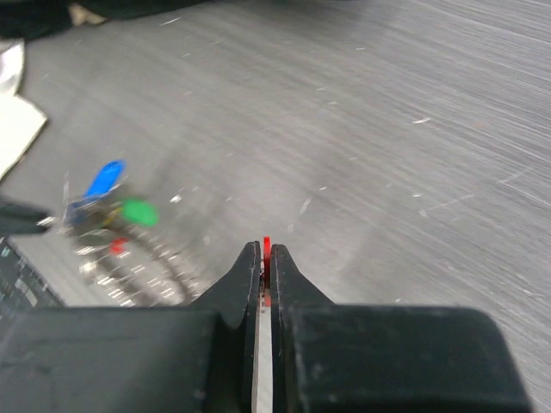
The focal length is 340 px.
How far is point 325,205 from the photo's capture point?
13.23 inches

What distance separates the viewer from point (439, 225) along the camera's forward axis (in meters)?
0.300

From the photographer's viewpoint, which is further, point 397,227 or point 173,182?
point 173,182

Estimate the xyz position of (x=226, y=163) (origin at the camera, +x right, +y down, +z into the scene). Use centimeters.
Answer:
(-4.9, -5.3, 38.0)

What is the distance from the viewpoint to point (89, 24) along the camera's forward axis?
49.2cm

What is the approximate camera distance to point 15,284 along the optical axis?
45.1 cm

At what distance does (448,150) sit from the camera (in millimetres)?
308

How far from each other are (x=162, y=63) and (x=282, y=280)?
42.1 centimetres

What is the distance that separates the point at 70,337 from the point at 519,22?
412 mm

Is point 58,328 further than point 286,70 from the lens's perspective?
No

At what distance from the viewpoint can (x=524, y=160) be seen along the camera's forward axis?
0.287m

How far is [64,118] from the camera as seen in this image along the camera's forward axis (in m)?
0.476

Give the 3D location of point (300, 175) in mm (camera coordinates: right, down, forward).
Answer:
(31, -35, 349)

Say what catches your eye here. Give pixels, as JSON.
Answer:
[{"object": "green key", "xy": [137, 212]}, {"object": "blue key", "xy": [104, 178]}]

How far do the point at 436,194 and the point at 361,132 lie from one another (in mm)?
93

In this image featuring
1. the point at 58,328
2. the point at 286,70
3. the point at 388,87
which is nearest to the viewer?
the point at 58,328

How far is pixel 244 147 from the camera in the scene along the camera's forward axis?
37.6 centimetres

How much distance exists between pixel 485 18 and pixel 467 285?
25.0cm
